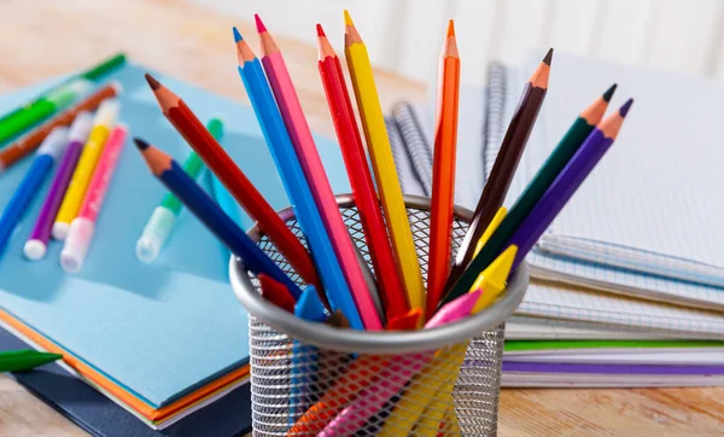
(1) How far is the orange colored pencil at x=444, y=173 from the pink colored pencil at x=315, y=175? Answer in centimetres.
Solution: 4.9 centimetres
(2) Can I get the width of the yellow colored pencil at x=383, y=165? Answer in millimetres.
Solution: 7 millimetres
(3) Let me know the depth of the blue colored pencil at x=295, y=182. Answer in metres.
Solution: 0.451 metres
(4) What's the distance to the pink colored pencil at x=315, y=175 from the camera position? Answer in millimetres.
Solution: 457 millimetres
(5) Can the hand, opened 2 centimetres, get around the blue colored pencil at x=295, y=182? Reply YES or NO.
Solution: YES
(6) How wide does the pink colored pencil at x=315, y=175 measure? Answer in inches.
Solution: 0.2 inches
